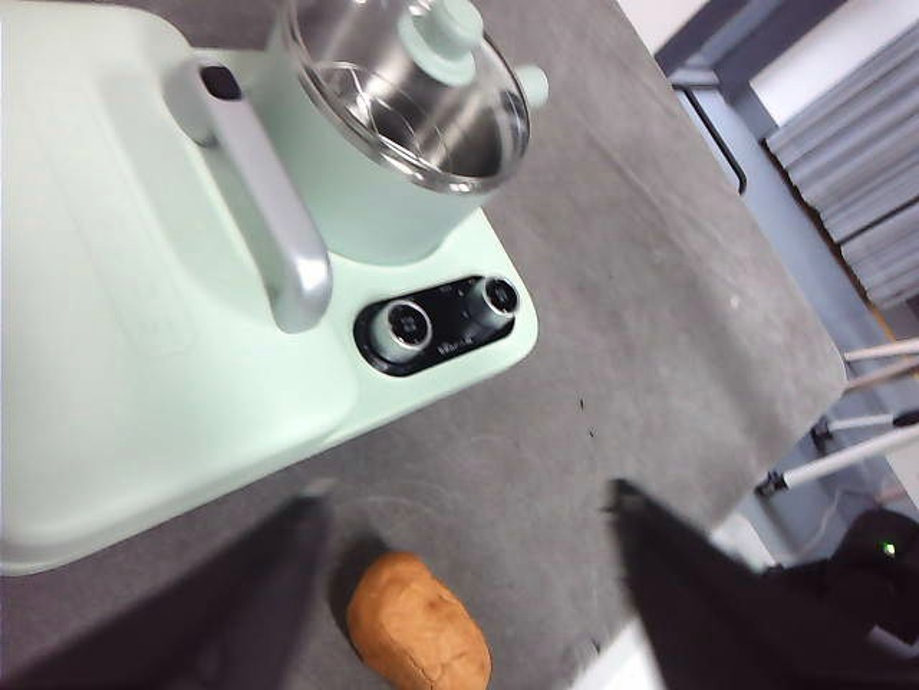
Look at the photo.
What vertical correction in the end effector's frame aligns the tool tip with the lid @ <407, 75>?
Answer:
84 mm up.
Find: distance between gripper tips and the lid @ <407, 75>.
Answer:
~305 mm.
